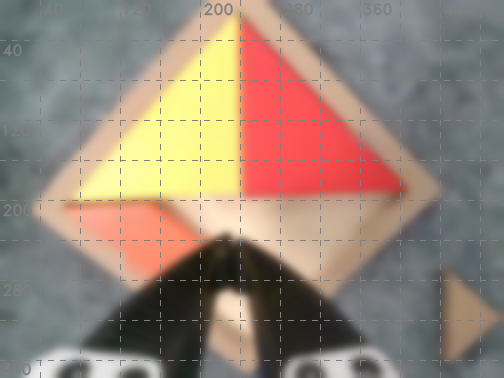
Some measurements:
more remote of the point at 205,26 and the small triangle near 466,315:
the small triangle near 466,315
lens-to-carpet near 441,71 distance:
0.148 m
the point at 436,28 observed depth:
0.144 m
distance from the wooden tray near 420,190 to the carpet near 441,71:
0.050 m
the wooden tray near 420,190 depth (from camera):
0.152 m
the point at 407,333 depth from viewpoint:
0.176 m
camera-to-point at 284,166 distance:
0.145 m
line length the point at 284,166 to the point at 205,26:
0.060 m
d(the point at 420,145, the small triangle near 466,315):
0.083 m
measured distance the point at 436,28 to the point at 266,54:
0.070 m
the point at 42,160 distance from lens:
0.147 m
